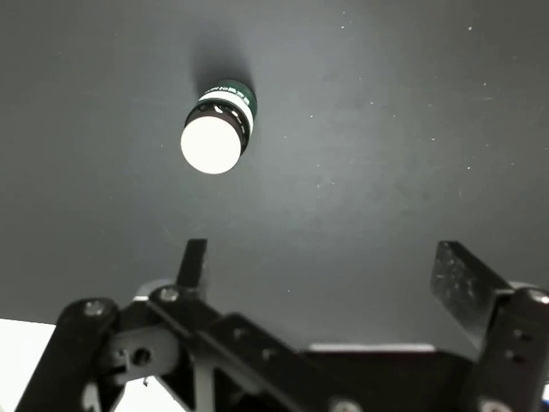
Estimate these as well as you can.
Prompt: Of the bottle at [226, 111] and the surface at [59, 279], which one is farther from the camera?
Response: the surface at [59, 279]

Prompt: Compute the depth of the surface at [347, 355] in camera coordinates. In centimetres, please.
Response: 9.7 centimetres

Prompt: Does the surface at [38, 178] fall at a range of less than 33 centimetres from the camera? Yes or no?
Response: no

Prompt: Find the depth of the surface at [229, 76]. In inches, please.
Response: 18.0 inches

